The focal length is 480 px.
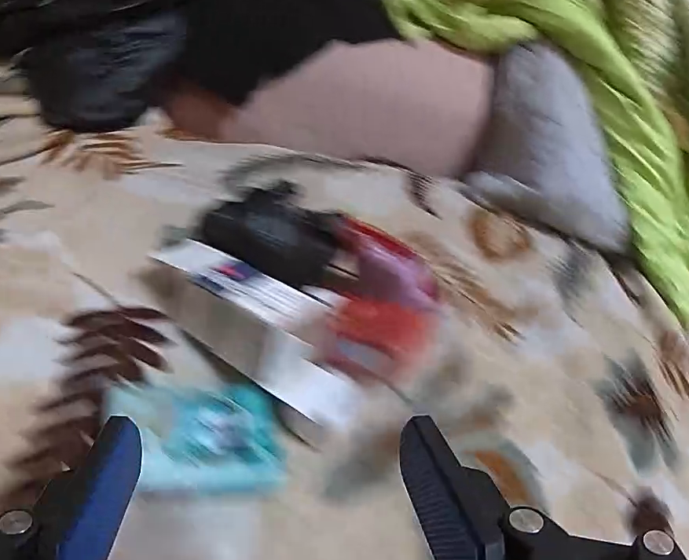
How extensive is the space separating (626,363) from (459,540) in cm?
46.6

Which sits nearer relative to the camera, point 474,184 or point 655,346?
point 655,346

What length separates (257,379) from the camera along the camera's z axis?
0.238 meters

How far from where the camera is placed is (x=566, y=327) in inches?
17.06

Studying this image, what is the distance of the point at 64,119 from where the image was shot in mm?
399

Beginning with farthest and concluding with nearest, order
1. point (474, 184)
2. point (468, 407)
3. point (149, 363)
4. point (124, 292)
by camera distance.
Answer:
point (474, 184) > point (468, 407) > point (124, 292) > point (149, 363)

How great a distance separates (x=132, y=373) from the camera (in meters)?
0.233

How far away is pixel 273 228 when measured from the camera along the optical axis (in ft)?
0.997

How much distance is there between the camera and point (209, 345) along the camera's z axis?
0.256 metres

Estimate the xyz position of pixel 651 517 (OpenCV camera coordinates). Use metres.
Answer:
(0.239, 0.171, 0.277)

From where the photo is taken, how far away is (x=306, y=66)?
1.848 ft

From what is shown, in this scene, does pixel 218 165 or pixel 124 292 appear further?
pixel 218 165

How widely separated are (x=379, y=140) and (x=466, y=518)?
0.615 m

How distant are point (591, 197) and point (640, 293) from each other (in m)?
0.153

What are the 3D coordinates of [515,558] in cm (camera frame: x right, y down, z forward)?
(3.1, 4.7, 7.0)

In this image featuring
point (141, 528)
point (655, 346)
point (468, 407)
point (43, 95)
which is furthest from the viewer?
point (655, 346)

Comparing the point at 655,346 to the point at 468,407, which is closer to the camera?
the point at 468,407

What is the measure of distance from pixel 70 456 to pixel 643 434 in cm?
43.3

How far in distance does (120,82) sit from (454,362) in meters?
0.407

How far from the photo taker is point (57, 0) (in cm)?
37.2

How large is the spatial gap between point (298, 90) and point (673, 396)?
569 mm

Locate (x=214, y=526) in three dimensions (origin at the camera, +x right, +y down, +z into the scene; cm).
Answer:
(-5.4, 10.9, 18.7)

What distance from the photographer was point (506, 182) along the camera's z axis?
0.629 meters
